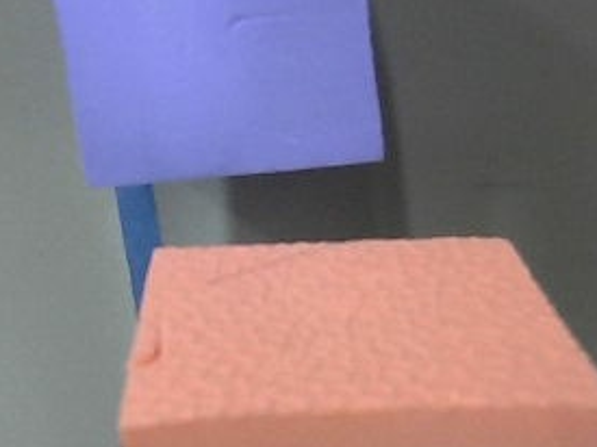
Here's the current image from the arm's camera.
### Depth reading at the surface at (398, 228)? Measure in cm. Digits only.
26.5

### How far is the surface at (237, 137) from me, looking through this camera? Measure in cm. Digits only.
19.5

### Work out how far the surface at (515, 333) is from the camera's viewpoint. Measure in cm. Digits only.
13.1

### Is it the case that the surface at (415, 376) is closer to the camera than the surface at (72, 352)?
Yes

